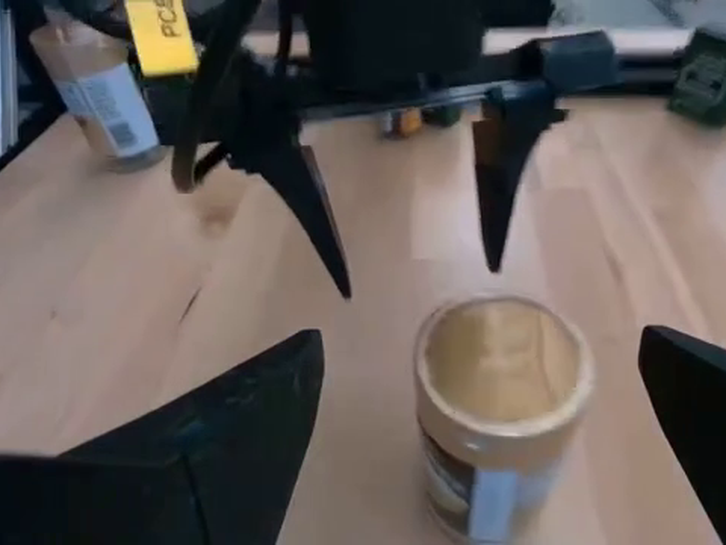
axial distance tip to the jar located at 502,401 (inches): 1.2
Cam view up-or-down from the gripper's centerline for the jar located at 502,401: down
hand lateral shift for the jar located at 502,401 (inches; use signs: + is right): 0.5
